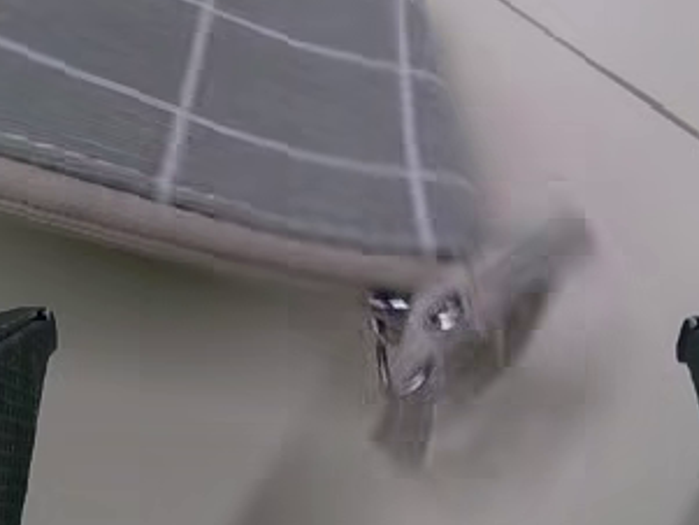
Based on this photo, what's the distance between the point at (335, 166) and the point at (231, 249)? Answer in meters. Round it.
A straight line from the point at (335, 166) to the point at (231, 249) would be 0.03 meters long.
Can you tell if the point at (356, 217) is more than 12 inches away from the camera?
no
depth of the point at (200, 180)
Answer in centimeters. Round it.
The z-distance from the camera to the point at (200, 180) is 14 centimeters.
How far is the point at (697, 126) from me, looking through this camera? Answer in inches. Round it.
Seen from the camera, the point at (697, 126) lies at a depth of 10 inches.
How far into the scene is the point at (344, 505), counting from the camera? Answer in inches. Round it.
The distance between the lens and the point at (344, 505) is 6 inches.
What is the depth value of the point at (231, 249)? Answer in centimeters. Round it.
From the lens, the point at (231, 249) is about 13 centimeters away.
